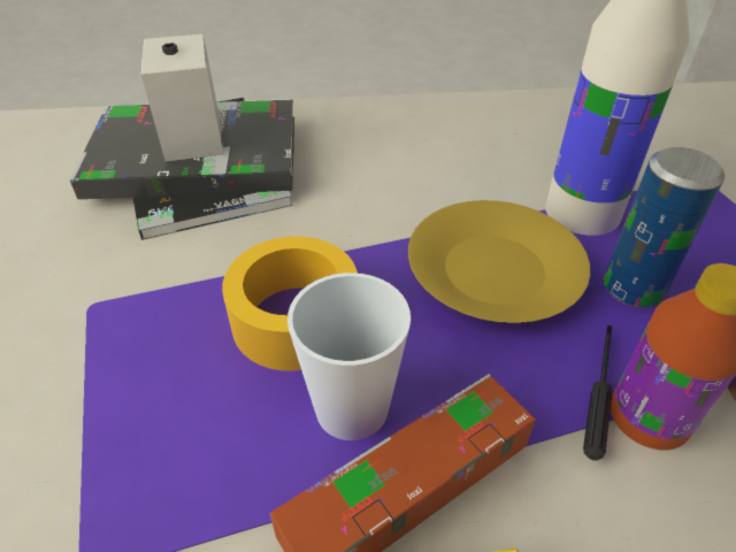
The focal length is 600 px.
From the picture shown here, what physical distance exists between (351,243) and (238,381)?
186 millimetres

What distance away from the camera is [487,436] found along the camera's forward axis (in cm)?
39.0

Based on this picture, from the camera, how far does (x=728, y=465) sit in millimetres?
419

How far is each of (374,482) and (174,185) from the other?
385 mm

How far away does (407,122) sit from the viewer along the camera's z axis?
0.750 metres

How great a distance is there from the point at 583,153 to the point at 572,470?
28.1 centimetres

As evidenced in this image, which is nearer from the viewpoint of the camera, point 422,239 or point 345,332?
point 345,332

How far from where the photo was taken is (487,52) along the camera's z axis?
254.3 centimetres

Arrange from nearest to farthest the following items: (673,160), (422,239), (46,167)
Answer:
(673,160) → (422,239) → (46,167)

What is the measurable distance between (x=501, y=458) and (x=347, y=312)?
0.476 ft

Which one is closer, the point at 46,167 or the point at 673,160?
the point at 673,160

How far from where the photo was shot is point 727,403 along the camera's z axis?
455mm

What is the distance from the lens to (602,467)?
417 millimetres

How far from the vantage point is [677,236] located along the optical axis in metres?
0.460

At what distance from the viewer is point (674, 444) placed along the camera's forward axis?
1.377ft

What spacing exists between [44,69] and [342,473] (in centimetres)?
261.0

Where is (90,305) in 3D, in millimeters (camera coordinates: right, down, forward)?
(-245, 26, 526)

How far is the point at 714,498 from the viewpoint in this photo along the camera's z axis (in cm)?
40.1

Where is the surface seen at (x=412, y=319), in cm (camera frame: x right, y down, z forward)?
(3.8, 3.7, 51.3)

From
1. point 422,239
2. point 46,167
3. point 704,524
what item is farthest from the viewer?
point 46,167

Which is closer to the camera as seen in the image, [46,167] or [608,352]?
[608,352]

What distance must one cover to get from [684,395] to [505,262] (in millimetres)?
212

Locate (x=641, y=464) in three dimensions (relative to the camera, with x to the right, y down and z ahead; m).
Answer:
(0.192, 0.132, 0.419)
